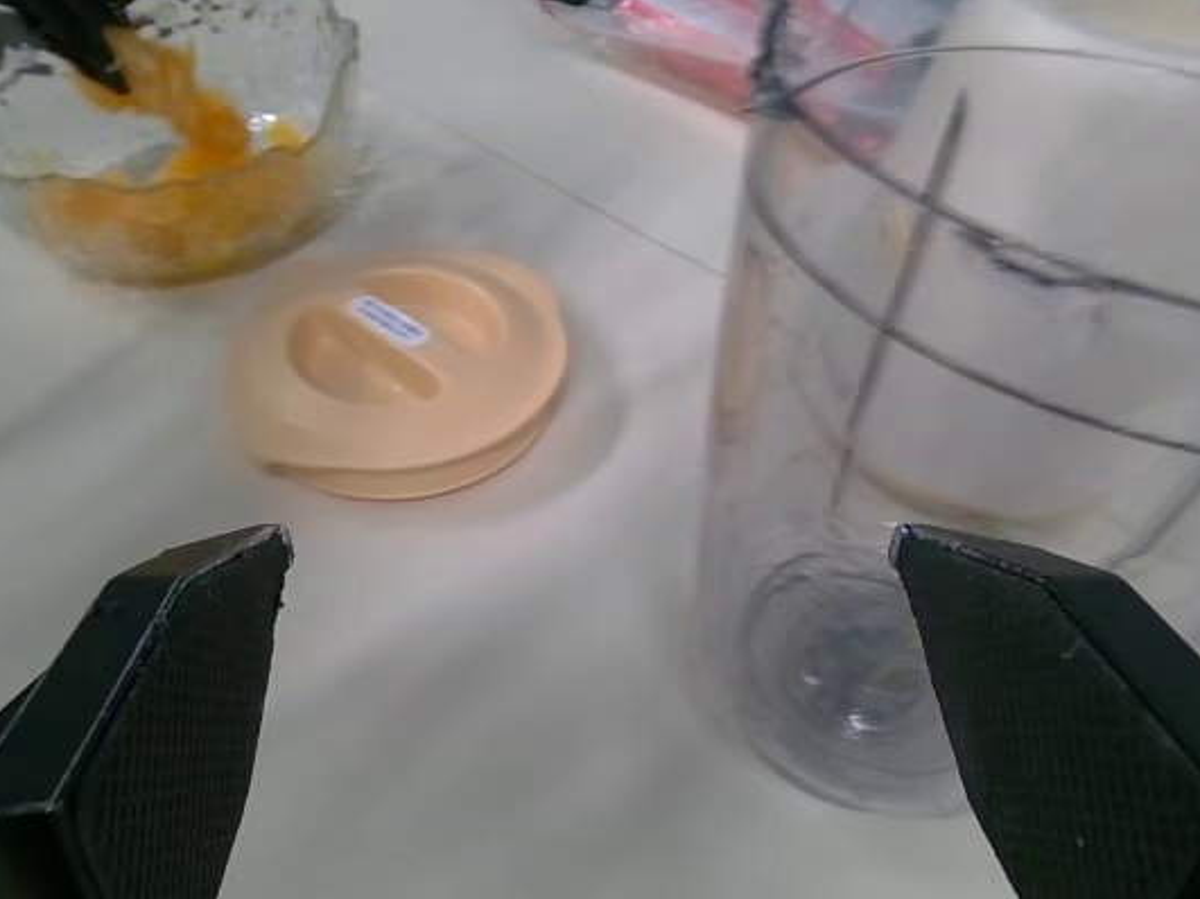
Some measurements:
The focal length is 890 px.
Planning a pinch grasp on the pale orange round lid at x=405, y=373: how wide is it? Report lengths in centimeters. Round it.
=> 12 centimeters
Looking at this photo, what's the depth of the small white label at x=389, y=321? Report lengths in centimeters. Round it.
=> 34 centimeters
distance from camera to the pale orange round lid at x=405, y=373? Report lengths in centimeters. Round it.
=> 33 centimeters
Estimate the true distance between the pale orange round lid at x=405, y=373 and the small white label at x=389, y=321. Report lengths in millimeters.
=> 24 millimeters
